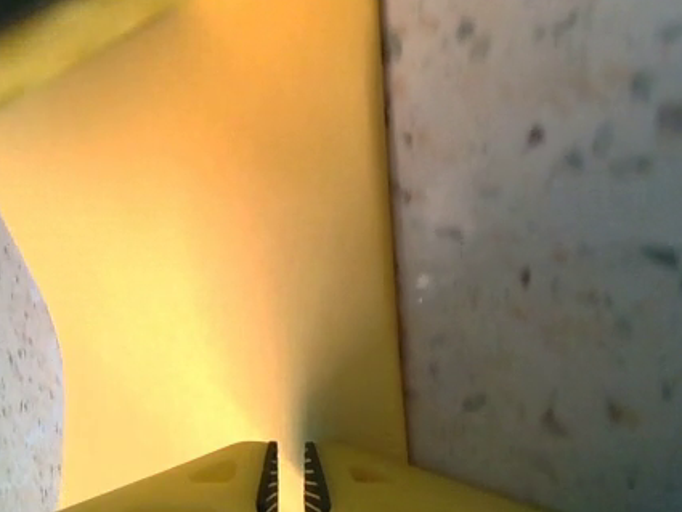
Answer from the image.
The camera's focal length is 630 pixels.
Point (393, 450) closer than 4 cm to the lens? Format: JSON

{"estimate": false}

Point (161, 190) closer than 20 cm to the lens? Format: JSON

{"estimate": true}

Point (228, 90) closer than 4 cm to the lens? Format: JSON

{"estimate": false}

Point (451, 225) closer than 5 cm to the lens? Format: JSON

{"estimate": false}

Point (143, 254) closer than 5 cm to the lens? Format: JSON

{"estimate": false}

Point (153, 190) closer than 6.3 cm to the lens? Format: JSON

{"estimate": false}

